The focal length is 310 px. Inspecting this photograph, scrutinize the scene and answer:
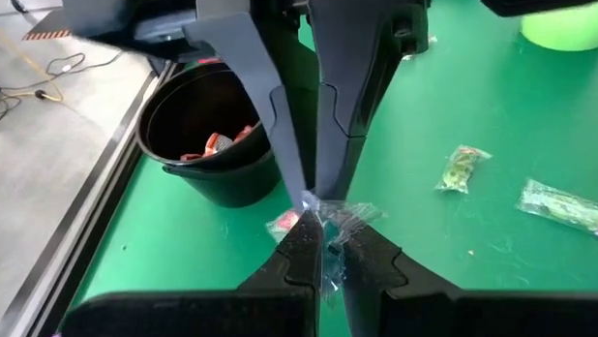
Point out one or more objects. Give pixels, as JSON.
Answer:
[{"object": "clear wrapper", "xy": [329, 226]}, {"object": "black cup", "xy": [206, 130]}]

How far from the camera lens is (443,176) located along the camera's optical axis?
1.132 feet

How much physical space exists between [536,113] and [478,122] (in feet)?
0.219

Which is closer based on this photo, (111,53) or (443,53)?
(443,53)

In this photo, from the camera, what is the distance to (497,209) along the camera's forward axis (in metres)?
0.313

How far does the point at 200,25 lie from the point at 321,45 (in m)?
0.043

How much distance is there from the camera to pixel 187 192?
40.4 centimetres

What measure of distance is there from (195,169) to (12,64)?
10.944 feet

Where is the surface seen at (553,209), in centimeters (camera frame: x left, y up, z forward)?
(-24.8, -4.0, 30.0)

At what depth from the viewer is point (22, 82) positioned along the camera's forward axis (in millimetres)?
2377

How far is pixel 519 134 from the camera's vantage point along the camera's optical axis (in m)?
0.358

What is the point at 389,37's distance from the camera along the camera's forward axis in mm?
105

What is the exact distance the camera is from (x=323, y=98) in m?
0.100

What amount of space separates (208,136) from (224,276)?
0.180 metres

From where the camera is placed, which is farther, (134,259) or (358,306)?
(134,259)

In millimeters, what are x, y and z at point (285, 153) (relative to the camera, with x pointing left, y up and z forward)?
(5, 5, 112)

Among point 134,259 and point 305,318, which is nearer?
point 305,318

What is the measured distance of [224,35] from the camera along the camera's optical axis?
10.3 cm
